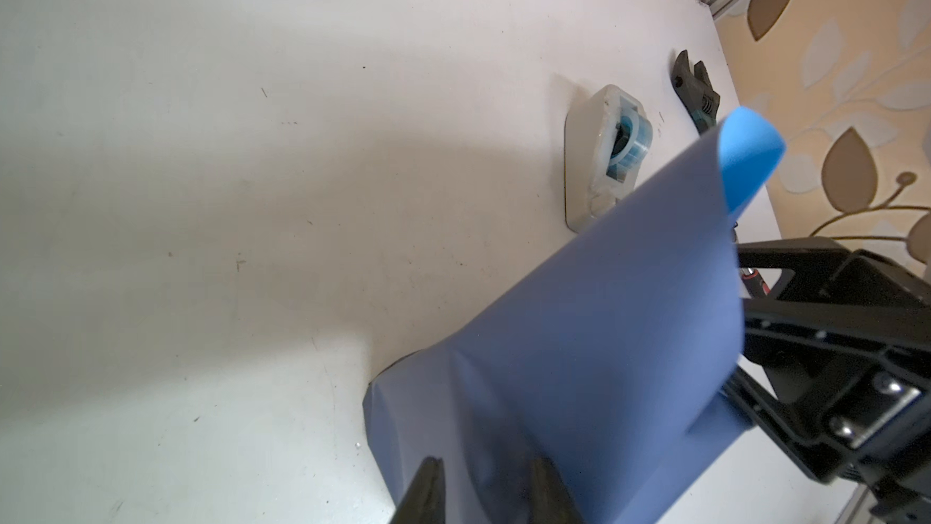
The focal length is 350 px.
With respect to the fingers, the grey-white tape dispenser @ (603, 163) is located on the right.
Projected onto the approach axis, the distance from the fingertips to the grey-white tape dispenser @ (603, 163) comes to 244 mm.
